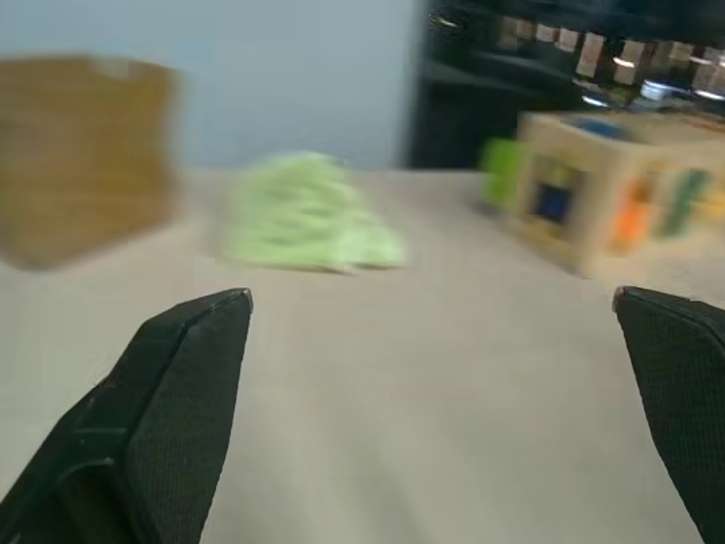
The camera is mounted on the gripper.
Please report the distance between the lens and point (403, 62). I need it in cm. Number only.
86.4

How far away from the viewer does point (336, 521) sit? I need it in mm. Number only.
237

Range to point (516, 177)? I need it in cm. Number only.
53.1

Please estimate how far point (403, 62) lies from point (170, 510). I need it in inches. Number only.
34.7

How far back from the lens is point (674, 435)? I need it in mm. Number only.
79

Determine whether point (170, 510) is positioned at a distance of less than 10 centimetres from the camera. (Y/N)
Y

